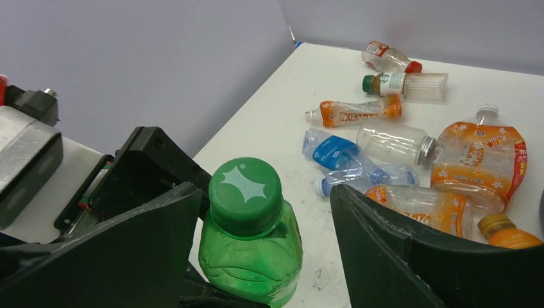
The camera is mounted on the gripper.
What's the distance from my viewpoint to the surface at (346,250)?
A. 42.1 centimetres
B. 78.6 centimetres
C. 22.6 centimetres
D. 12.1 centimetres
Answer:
D
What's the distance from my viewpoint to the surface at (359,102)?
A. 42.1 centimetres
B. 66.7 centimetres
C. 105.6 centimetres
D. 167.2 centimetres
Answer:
B
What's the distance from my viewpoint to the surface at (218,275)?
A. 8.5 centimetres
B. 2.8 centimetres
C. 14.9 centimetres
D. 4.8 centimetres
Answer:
C
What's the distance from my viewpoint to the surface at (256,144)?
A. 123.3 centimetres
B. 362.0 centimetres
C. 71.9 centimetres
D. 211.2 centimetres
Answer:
C
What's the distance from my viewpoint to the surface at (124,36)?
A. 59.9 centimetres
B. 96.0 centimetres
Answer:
A
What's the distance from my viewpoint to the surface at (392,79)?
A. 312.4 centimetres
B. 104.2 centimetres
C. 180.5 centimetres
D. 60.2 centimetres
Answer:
D
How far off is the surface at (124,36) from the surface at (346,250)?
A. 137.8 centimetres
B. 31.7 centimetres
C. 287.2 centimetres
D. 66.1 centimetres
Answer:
D
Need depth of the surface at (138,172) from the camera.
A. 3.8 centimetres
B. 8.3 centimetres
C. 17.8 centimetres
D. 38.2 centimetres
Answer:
C
